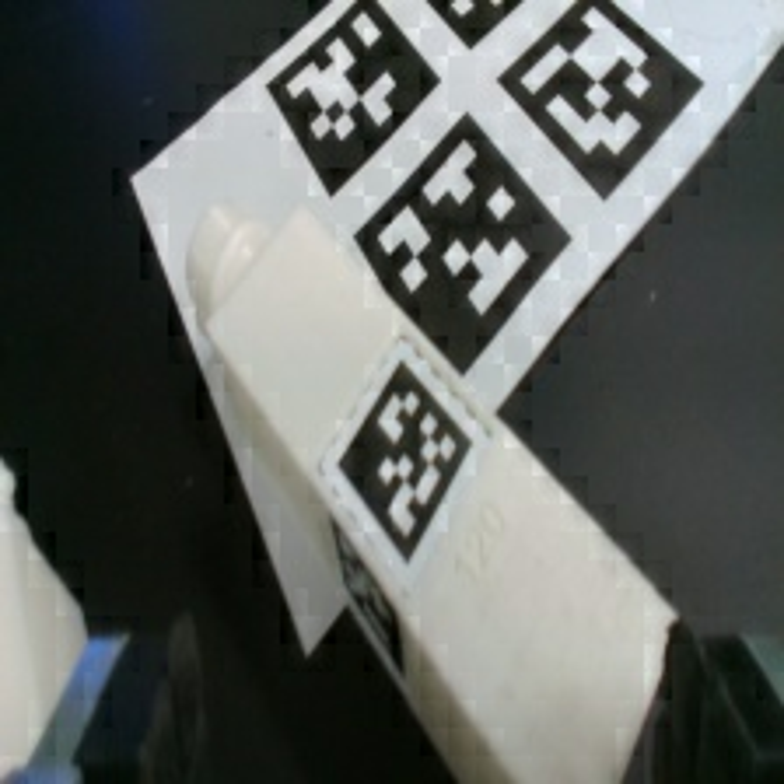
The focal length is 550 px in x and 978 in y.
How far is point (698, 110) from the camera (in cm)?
17.9
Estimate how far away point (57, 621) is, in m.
0.12
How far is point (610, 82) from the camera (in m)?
0.19
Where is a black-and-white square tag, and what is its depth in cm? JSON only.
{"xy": [362, 78], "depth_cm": 20.7}
